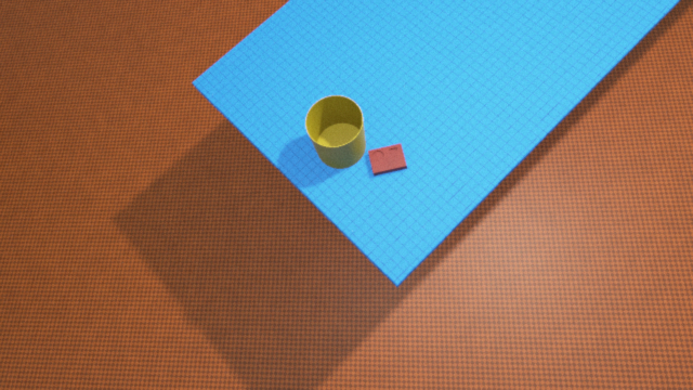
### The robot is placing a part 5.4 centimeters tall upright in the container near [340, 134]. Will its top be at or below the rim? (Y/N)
Y.

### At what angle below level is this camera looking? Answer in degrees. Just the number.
69

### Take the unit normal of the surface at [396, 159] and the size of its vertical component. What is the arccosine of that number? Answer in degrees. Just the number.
0

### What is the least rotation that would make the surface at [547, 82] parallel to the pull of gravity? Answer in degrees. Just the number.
90

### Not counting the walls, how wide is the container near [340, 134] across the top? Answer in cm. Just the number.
11.7

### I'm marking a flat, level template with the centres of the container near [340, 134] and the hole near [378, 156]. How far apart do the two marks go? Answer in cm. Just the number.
9.2

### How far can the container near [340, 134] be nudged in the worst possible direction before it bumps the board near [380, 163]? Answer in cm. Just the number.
0.9

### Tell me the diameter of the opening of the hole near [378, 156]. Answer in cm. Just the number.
2.6

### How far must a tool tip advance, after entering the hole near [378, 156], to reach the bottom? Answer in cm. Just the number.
0.3

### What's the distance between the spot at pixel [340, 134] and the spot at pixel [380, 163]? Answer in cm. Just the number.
12.1

